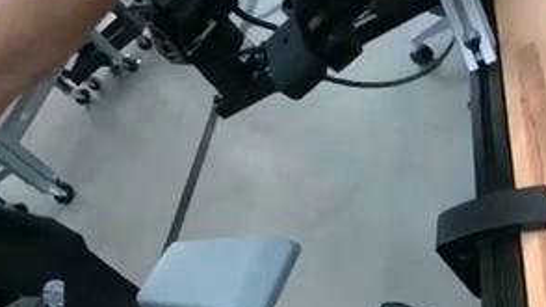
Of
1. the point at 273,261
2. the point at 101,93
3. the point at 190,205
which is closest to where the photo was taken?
the point at 273,261

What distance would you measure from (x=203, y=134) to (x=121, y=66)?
4.731 ft

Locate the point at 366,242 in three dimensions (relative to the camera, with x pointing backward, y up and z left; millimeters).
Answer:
(-1705, -246, -247)

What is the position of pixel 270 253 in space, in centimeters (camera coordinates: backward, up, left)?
(-58.6, -9.7, 0.4)

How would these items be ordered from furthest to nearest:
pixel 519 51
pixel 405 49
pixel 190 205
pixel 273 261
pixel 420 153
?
1. pixel 190 205
2. pixel 405 49
3. pixel 420 153
4. pixel 273 261
5. pixel 519 51

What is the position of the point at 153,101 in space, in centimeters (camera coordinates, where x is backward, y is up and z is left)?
(-357.3, 30.9, 71.6)

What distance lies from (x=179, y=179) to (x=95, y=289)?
1861 mm

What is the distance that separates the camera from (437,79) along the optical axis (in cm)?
201.1

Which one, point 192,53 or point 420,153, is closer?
point 192,53

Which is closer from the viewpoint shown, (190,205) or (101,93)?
(190,205)

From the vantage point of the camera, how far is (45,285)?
0.80 metres

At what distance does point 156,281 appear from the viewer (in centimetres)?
67.9

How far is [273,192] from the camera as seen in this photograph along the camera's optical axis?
7.057ft

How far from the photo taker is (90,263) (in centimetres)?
87.6

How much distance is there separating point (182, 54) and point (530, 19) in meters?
0.30

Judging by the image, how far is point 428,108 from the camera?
6.373 ft

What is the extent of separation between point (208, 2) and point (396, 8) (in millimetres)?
171

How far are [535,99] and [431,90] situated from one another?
161.5 centimetres

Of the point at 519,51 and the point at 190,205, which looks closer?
the point at 519,51

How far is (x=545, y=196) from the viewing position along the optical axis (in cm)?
35.1

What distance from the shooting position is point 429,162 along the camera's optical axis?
1774 millimetres

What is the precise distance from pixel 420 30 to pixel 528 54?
1.80 m

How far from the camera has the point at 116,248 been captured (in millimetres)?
2625
